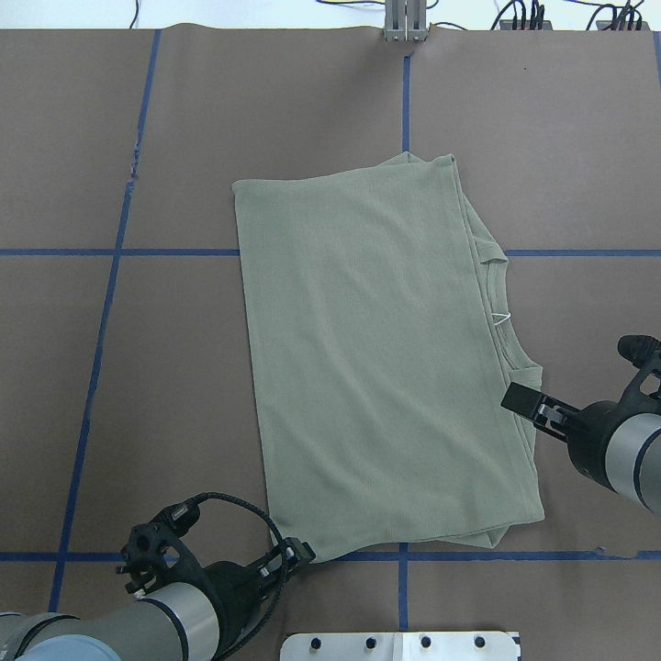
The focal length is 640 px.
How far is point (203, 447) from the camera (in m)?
0.799
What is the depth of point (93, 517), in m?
0.766
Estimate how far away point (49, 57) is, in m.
1.019
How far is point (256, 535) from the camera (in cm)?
76.6
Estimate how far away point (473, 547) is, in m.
0.761
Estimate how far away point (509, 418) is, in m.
0.815
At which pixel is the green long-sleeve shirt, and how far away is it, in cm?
(386, 358), 83.2 cm
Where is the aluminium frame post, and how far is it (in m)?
(406, 20), 0.993 m
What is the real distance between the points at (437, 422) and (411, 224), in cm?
28.6
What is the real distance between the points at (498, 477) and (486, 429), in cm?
6.5
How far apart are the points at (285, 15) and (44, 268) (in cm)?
64.3
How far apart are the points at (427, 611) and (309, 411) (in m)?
0.275
